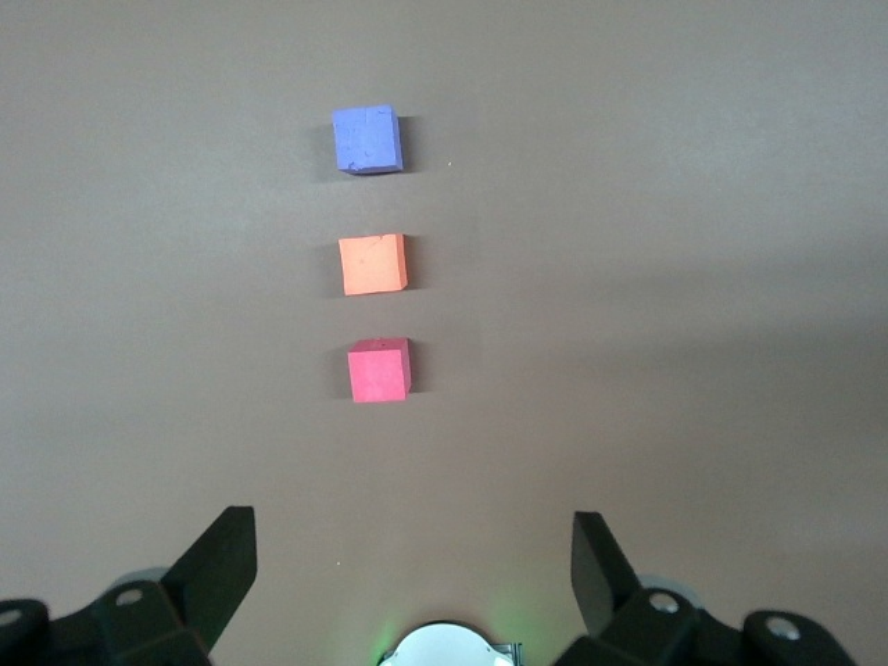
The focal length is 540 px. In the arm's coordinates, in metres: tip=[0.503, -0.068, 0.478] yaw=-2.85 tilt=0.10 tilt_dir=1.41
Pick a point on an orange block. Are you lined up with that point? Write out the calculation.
Orange block: at (375, 267)
Spot straight below the gripper: (456, 320)
Error right in the image ≈ -0.083 m
Error up in the image ≈ 0.068 m
Image right, in the arm's axes = (cos(yaw), sin(yaw)) = (cos(-2.85), sin(-2.85)) = (-0.958, -0.287)
Image up, in the arm's axes = (-sin(yaw), cos(yaw)) = (0.287, -0.958)
Move = error right · image right + error up · image up = -0.083 · (-0.958, -0.287) + 0.068 · (0.287, -0.958) = (0.099, -0.041) m
Target = tip + move = (0.503, -0.068) + (0.099, -0.041) = (0.602, -0.109) m
Distance to move = √(0.099² + (-0.041)²) = 0.107 m
Lined up (within 0.02 m)? 0.107 ≥ 0.02, so no
